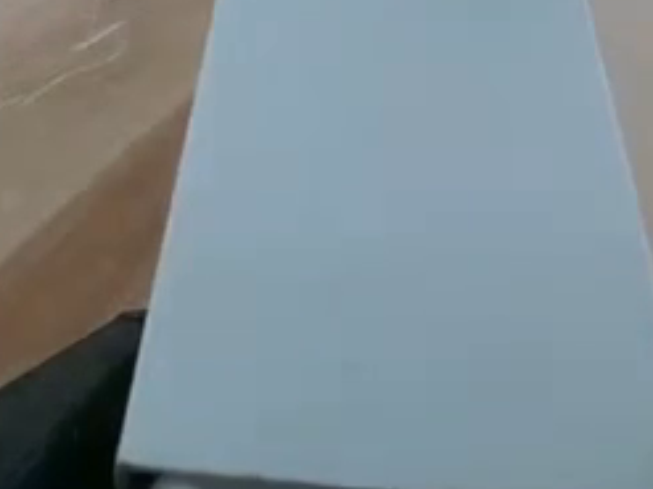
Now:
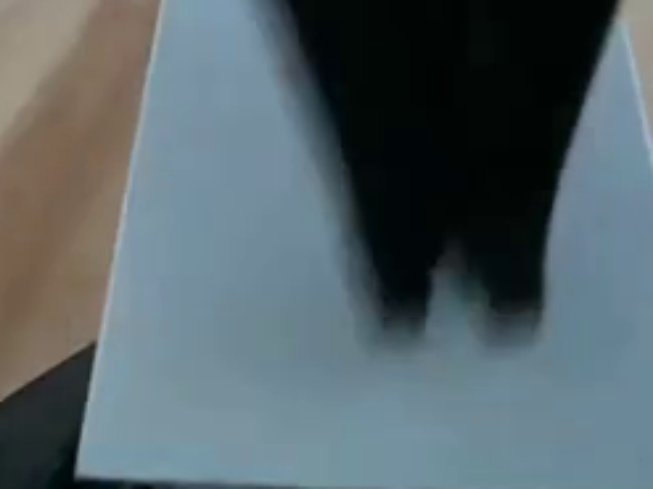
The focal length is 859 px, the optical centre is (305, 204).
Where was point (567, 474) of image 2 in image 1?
moved
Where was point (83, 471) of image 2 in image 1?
on the gripper
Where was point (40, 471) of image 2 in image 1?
on the gripper
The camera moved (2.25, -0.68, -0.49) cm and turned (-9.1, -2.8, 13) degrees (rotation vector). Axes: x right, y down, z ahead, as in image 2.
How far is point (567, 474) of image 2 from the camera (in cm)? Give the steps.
In image 1: it moved, so can't triangulate
Depth by eye ≈ 6.7 cm
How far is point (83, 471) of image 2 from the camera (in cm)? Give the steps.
In image 1: it moves with the camera, so can't triangulate
Depth by eye ≈ 6.7 cm
